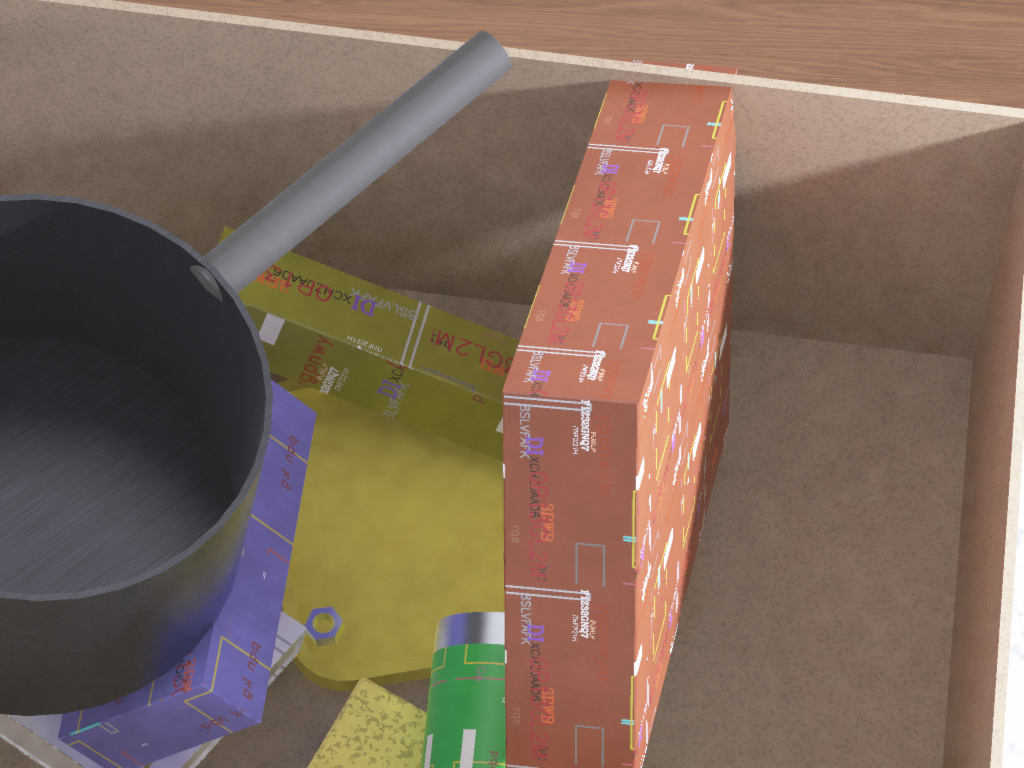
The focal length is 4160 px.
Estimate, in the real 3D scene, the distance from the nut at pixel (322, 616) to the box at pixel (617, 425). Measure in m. 0.34 metres
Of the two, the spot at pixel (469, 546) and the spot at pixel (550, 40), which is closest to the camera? The spot at pixel (469, 546)
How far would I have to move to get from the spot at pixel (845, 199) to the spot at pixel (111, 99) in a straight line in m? 0.36 metres
